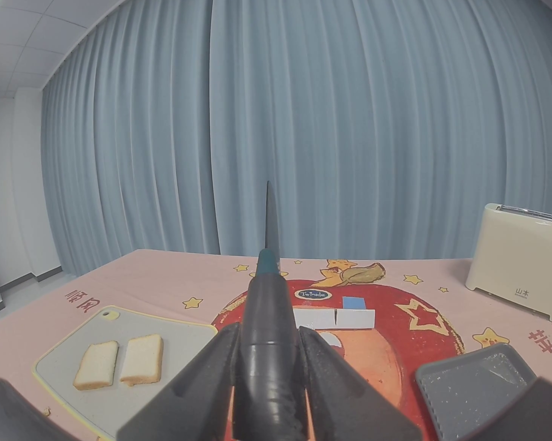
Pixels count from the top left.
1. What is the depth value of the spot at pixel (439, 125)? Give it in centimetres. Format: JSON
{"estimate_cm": 73.3}
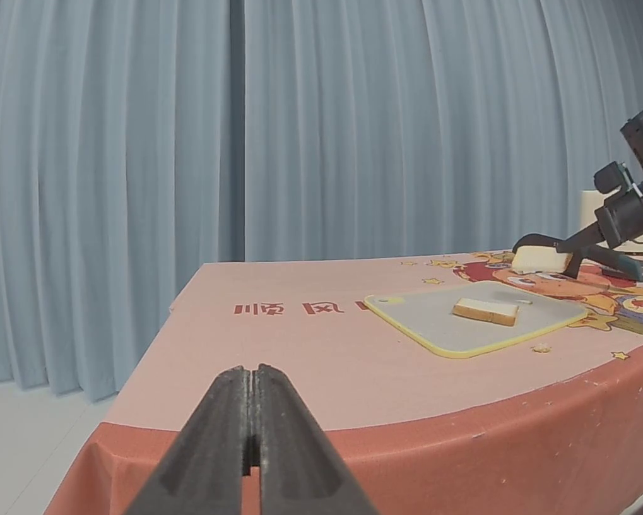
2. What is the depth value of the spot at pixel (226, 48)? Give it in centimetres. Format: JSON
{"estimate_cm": 104.2}
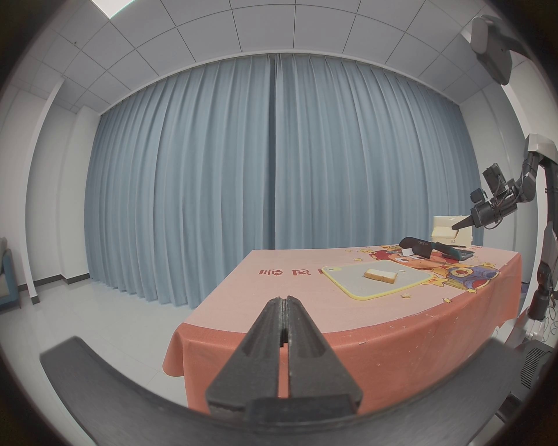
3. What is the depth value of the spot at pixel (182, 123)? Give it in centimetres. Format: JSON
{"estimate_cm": 122.3}
